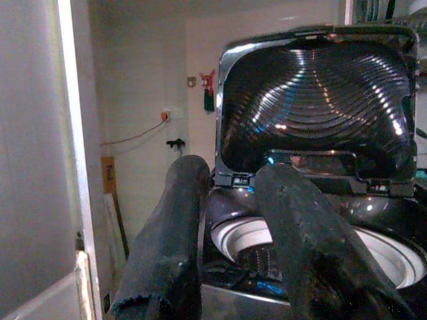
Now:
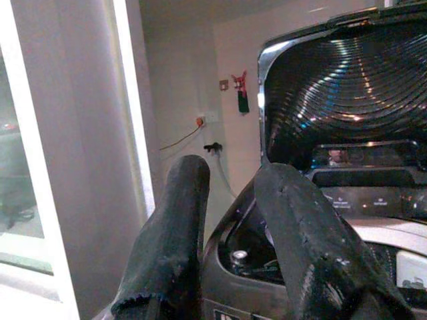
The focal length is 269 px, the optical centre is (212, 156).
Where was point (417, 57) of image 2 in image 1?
[363, 74]
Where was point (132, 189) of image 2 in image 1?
[65, 181]
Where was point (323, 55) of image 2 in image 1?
[282, 63]
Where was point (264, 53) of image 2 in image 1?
[226, 54]
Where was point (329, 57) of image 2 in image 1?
[287, 66]
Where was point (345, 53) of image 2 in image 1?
[302, 63]
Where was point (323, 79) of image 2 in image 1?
[280, 87]
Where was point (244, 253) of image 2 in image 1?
hidden
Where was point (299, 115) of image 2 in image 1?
[254, 119]
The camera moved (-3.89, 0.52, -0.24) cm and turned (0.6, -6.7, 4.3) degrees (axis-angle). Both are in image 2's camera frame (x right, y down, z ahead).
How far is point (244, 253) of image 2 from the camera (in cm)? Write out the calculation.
Same point in image 1: hidden, so can't triangulate
Depth ≈ 48.4 cm
